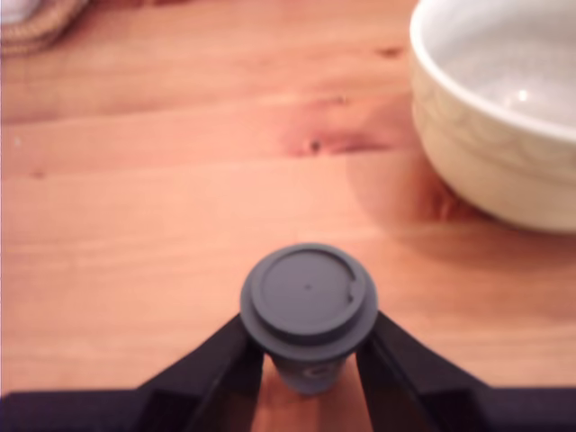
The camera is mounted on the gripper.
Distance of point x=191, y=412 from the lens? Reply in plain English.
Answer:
Measured from the camera, point x=191, y=412 is 72 mm away.
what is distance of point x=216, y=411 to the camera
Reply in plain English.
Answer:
Seen from the camera, point x=216, y=411 lies at a depth of 84 mm.
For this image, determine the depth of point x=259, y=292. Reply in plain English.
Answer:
In camera coordinates, point x=259, y=292 has a depth of 96 mm.
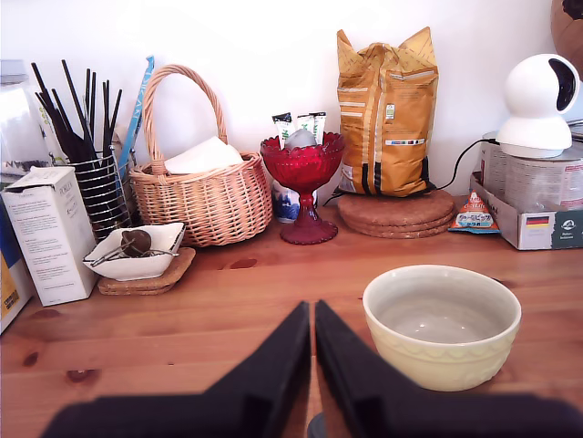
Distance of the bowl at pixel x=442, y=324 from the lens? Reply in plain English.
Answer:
Measured from the camera, the bowl at pixel x=442, y=324 is 382 mm away.
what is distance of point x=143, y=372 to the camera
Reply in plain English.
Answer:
Seen from the camera, point x=143, y=372 lies at a depth of 379 mm.
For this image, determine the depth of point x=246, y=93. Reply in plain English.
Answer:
In camera coordinates, point x=246, y=93 has a depth of 705 mm.
